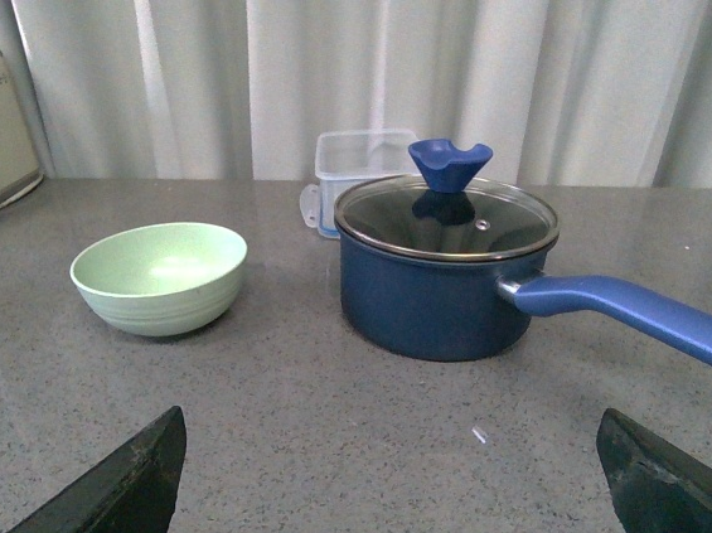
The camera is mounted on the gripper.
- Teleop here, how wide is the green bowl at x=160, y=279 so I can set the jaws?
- Best guess: 119 millimeters.
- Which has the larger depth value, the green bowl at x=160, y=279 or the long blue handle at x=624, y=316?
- The green bowl is more distant.
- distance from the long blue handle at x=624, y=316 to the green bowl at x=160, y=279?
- My estimate is 363 millimeters.
